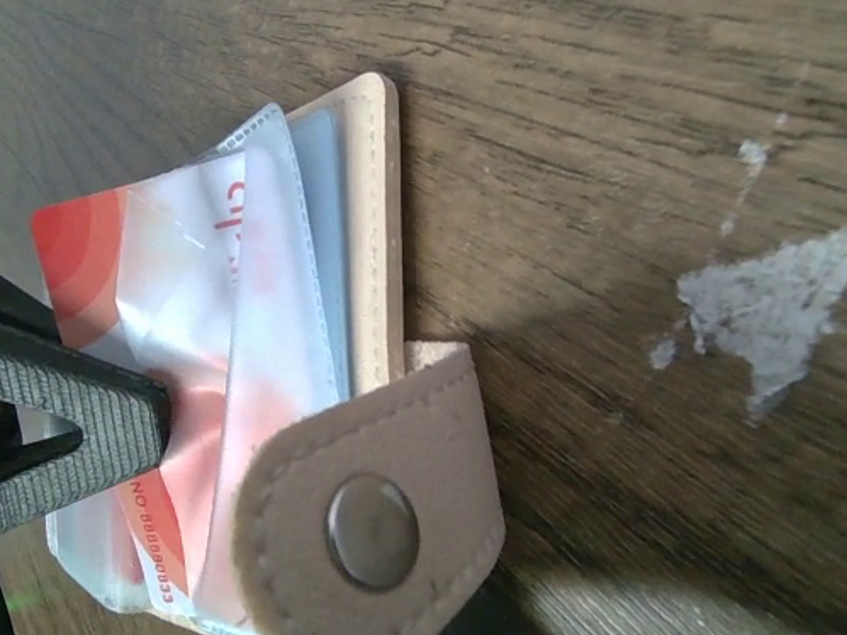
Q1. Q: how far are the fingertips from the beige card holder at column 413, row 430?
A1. 36 mm.

